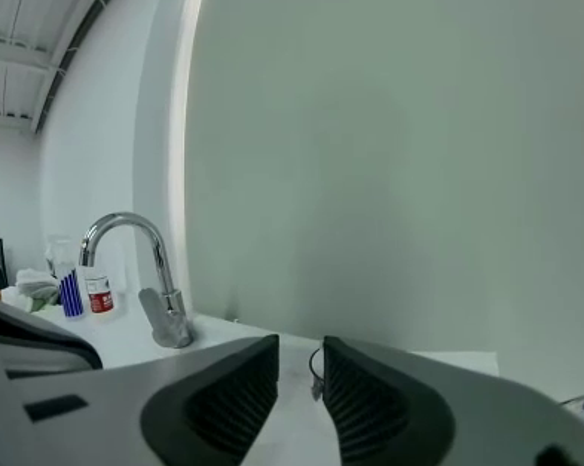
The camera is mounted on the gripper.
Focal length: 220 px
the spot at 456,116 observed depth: 35 centimetres
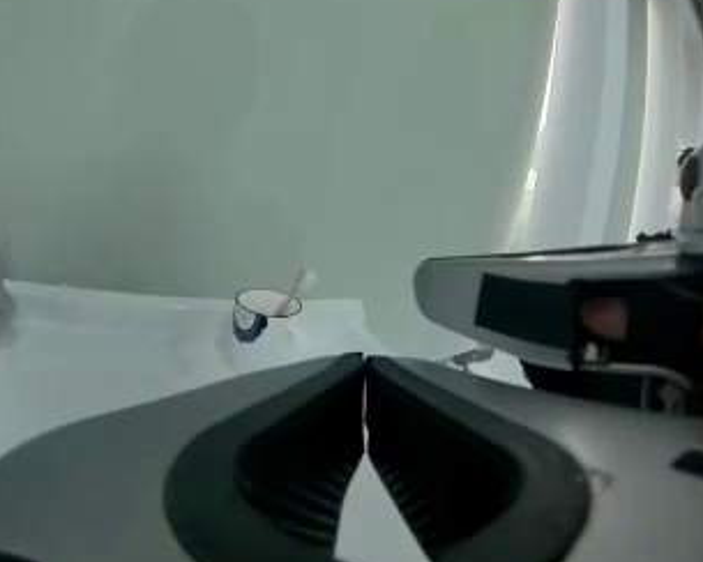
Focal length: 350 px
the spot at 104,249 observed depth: 52 centimetres
